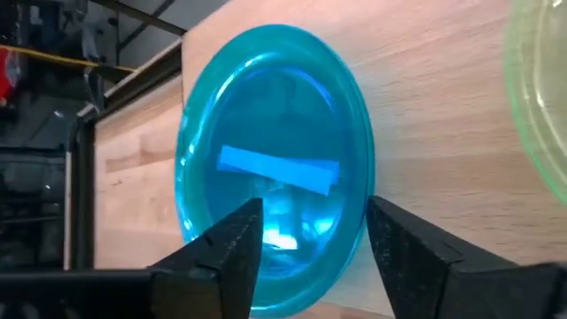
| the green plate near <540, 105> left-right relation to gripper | Right. |
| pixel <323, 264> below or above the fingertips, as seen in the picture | Below. |
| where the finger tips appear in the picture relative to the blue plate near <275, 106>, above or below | Below. |
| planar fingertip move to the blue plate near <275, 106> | Left 1.9 cm; up 2.6 cm. |
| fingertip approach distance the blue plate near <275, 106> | 7.2 cm. |
